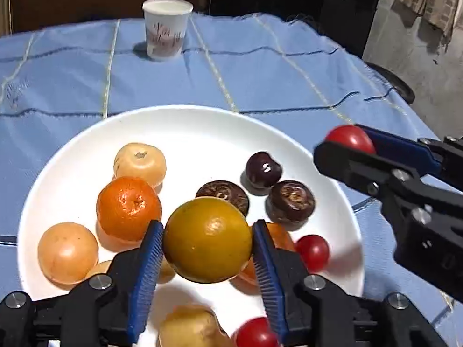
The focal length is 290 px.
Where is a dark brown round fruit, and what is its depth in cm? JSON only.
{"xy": [224, 190], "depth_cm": 22.0}
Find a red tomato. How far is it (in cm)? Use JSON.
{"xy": [312, 249], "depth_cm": 18.9}
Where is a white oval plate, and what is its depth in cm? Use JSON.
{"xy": [206, 143], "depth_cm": 27.7}
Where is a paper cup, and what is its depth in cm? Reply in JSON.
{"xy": [164, 15], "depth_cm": 35.6}
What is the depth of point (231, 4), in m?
1.125
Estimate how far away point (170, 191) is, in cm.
24.2
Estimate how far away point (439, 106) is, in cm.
110.2
